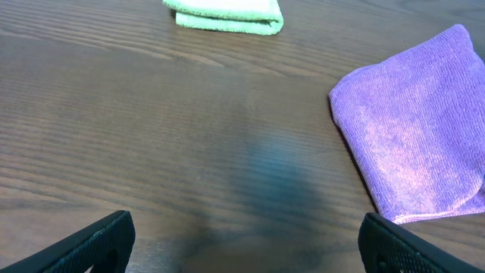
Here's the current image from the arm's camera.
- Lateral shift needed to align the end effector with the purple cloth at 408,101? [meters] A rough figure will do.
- Right by 0.17 m
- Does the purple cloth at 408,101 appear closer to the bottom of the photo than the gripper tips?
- No
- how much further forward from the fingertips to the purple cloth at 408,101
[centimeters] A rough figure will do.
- 17 cm
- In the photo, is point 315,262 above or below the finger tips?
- Below
